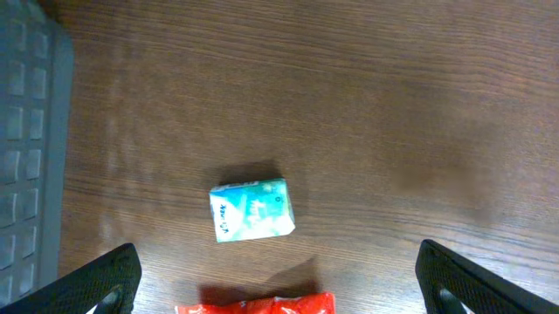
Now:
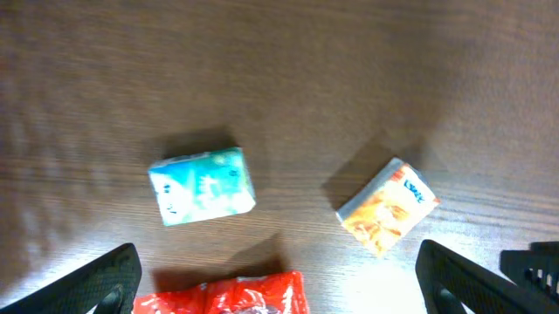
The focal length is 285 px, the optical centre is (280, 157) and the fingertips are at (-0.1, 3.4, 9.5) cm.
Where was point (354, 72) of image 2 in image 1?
[382, 119]
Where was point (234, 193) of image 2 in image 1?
[278, 216]
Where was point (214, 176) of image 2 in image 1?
[262, 201]
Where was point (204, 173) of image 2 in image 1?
[254, 197]
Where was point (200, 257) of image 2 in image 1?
[243, 276]
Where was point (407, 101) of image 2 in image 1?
[429, 145]
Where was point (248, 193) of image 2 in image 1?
[289, 217]
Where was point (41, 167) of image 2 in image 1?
[124, 187]
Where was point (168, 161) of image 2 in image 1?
[225, 187]
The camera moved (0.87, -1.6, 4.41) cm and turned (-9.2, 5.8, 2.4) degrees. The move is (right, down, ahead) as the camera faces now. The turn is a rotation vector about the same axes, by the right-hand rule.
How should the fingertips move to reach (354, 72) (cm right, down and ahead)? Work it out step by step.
Same point in image 1: (382, 119)
Lens distortion: small
Without the rotation = (382, 119) rotated by (9.2, -5.8, -2.4) degrees = (351, 69)
Parallax in x = 351 - 354 = -3 px, too small to triangulate
Depth ~ 23.7 cm
Right of the camera = (x - centre x) * depth / focal length = (354 - 280) * 23.7 / 285 = 6.2 cm
Down from the camera = (y - centre y) * depth / focal length = (72 - 157) * 23.7 / 285 = -7.1 cm
From the fingertips = (right, down, depth) - fingertips = (6.2, -7.1, 23.7) - (-0.1, 3.4, 9.5) = (6.3, -10.5, 14.2) cm
Would closing now pinch that exact spot? no
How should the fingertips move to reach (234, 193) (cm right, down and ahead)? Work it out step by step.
Same point in image 1: (278, 216)
Lens distortion: small
Without the rotation = (278, 216) rotated by (9.2, -5.8, -2.4) degrees = (251, 170)
Parallax in y = 170 - 193 = -23 px
Pixels from centre = 170 - 157 = 13 px
Depth = (focal length * move down - pixels from centre * move ahead) / parallax = (285 * (-1.6) - 13 * 4.41) / (-23) = (-456 - 57.33) / (-23) = -513.33 / (-23) = 22.3 cm
Right of the camera = (x - centre x) * depth / focal length = (234 - 280) * 22.3 / 285 = -3.6 cm
Down from the camera = (y - centre y) * depth / focal length = (193 - 157) * 22.3 / 285 = 2.8 cm
From the fingertips = (right, down, depth) - fingertips = (-3.6, 2.8, 22.3) - (-0.1, 3.4, 9.5) = (-3.5, -0.6, 12.8) cm
Would closing now pinch that exact spot? no
